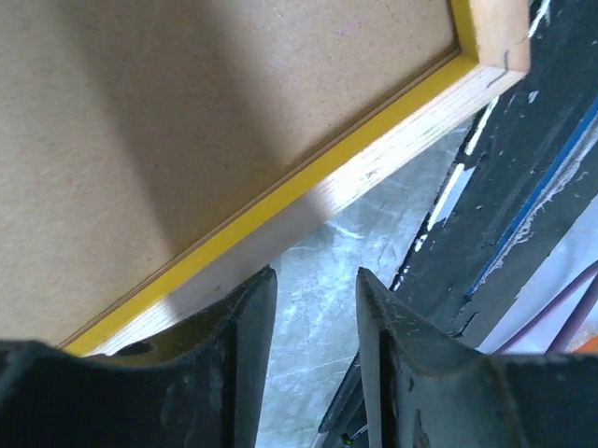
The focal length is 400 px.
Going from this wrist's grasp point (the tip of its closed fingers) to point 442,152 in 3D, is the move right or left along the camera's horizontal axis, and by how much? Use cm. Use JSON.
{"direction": "right", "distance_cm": 4.8}

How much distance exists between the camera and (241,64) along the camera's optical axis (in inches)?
3.61

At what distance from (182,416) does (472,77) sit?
4.05 inches

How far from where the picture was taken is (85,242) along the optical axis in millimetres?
108

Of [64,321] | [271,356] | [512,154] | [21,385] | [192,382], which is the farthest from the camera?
[271,356]

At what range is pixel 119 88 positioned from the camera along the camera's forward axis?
0.088 m

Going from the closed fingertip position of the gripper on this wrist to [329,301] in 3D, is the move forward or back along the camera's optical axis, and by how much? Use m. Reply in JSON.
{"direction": "forward", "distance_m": 0.038}

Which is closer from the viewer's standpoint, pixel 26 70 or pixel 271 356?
pixel 26 70

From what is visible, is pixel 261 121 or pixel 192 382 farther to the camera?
pixel 261 121

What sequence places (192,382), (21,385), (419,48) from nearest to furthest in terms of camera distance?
(21,385) < (192,382) < (419,48)

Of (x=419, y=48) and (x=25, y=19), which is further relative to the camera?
(x=419, y=48)

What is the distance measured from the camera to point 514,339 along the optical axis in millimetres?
340

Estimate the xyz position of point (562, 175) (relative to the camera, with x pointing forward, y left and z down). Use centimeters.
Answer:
(18.1, -12.5, -2.3)

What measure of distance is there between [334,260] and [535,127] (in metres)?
0.097

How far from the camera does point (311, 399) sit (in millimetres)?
261

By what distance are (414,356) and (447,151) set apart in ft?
0.320

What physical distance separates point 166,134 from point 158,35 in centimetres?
2.2

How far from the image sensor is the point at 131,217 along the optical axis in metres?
0.109

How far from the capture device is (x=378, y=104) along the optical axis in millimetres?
109

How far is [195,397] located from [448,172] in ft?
0.400

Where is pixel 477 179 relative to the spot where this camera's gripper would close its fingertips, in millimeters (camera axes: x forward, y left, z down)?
(16, -70, -37)

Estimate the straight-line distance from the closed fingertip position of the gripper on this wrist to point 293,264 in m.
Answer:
0.012

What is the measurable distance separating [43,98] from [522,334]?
0.373 m

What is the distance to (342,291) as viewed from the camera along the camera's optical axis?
7.30 inches

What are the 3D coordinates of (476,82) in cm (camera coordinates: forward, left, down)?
(10.4, -4.7, -3.8)

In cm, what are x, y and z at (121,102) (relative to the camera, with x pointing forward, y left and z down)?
(9.0, 3.8, -2.6)

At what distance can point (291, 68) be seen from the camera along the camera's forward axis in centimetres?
9.6
